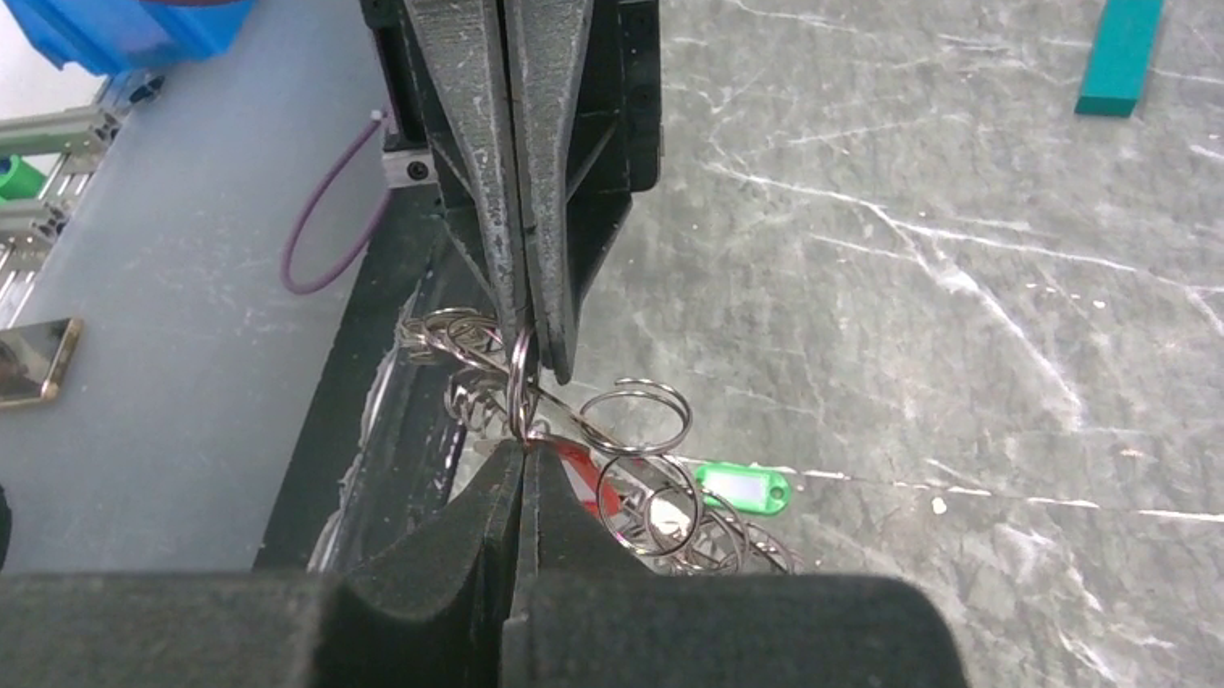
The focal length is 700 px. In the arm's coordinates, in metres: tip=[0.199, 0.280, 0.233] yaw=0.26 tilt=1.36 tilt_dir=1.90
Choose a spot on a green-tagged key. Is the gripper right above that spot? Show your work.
Green-tagged key: at (745, 488)
Spot straight below the gripper: (694, 614)
Error right in the image: about 0.031 m
Error up in the image: about 0.059 m
Image right, in the arm's axes = (cos(yaw), sin(yaw)) = (cos(0.26), sin(0.26)) = (0.966, 0.257)
Image up, in the arm's axes = (-sin(yaw), cos(yaw)) = (-0.257, 0.966)
Move = error right * image right + error up * image up = 0.031 * (0.966, 0.257) + 0.059 * (-0.257, 0.966) = (0.015, 0.065) m
Goal = tip + move = (0.199, 0.280) + (0.015, 0.065) = (0.214, 0.345) m
Length of the move = sqrt(0.015^2 + 0.065^2) = 0.067 m
Lined up (within 0.02 m)? 0.067 >= 0.02, so no
